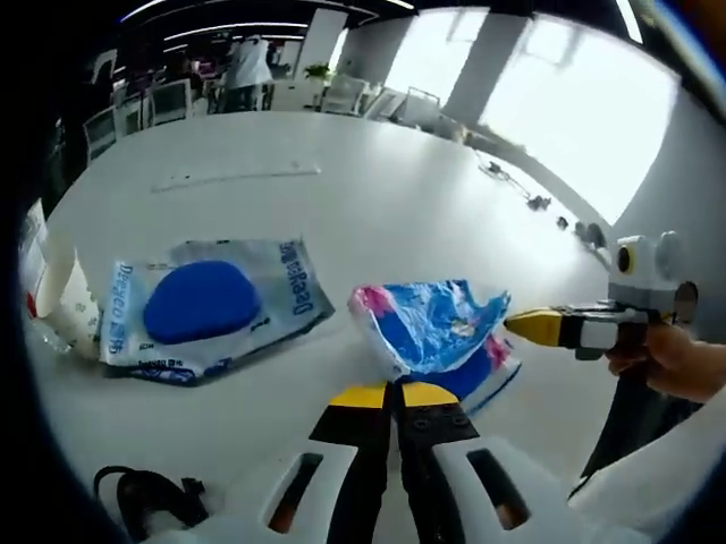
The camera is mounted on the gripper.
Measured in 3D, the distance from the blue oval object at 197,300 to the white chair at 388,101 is 75.9 in.
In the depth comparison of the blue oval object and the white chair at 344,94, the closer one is the blue oval object.
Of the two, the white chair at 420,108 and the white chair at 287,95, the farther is the white chair at 287,95.
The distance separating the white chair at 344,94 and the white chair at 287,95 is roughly 28.3 in.
